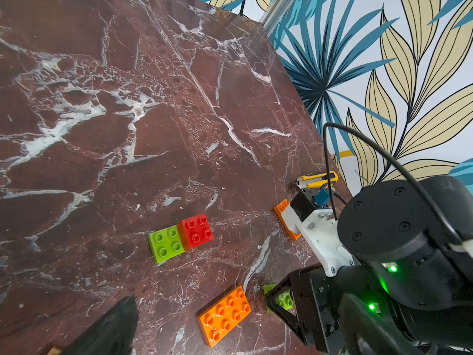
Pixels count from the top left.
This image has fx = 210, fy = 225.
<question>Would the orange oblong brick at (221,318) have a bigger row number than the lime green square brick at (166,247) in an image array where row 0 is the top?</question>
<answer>Yes</answer>
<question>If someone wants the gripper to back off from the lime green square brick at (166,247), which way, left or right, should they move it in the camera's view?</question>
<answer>Right</answer>
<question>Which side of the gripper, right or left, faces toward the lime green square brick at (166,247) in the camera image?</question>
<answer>Left</answer>
